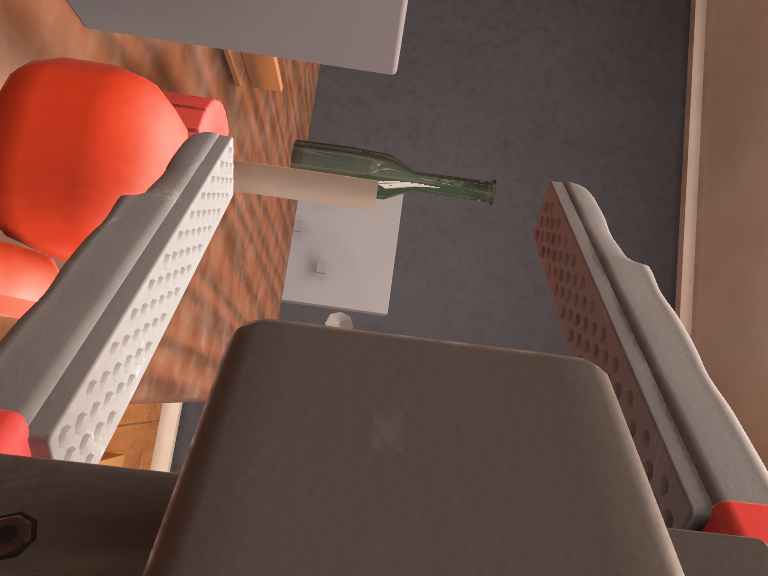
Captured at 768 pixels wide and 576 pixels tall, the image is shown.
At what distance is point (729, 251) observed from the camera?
3.345 meters

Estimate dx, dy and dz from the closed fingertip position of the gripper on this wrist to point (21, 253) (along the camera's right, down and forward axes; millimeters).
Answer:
(-99, 17, 5)

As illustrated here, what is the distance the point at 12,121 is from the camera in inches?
6.44

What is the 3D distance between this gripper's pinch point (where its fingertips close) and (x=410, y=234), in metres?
3.532

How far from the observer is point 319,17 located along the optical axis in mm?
214

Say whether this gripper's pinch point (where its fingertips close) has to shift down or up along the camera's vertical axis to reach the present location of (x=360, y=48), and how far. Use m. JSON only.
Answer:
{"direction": "up", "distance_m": 0.060}

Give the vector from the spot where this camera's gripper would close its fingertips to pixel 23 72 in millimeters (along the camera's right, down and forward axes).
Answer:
(-97, -31, 2)

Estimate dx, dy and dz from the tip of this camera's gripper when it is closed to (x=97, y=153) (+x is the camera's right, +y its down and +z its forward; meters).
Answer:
(-0.075, -0.008, -0.003)

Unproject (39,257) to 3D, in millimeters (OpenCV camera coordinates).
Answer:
(-96, -8, 177)

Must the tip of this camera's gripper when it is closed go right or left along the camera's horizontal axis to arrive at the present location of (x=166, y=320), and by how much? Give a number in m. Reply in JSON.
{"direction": "left", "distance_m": 0.042}

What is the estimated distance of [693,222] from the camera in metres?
3.725

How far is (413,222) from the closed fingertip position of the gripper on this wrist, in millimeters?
3552

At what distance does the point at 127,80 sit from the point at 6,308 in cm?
7.0

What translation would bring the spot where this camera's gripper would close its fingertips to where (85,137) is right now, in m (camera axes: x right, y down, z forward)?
(-0.078, -0.012, -0.004)

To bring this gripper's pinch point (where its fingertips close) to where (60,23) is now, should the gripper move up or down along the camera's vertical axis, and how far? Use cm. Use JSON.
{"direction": "up", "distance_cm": 11.5}

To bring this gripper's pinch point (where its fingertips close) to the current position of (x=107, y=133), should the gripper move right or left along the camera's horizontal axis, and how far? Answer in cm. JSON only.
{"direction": "left", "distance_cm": 7.3}

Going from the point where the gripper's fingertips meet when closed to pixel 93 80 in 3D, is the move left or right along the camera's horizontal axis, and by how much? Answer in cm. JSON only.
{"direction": "left", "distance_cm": 7.8}

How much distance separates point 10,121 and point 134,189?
3.5 cm

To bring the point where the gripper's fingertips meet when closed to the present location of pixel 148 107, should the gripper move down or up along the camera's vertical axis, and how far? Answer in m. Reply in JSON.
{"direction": "up", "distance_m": 0.023}

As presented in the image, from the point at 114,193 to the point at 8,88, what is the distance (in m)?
0.040
